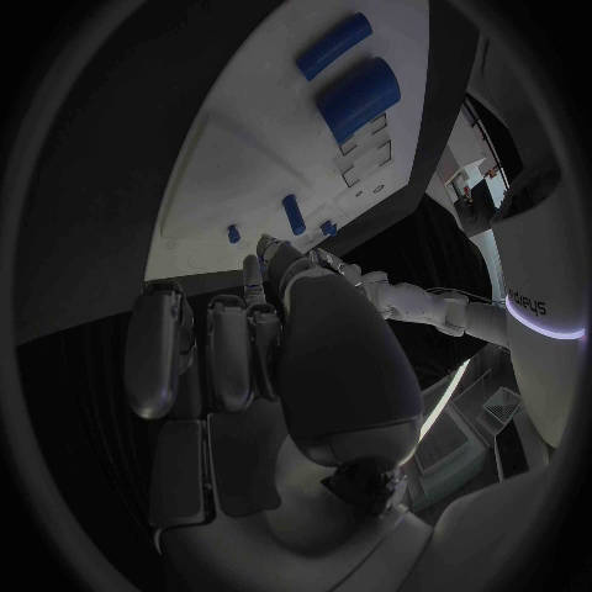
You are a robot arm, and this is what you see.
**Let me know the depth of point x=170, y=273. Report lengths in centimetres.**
21.3 centimetres from the camera.

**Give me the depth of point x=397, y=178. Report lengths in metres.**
I'd estimate 0.261 metres.

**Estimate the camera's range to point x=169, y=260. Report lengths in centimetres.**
18.8 centimetres from the camera.

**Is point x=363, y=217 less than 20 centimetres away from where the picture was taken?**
Nope.

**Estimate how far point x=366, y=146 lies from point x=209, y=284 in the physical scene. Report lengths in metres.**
I get 0.344 metres.

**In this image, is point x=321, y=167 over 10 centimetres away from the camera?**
Yep.

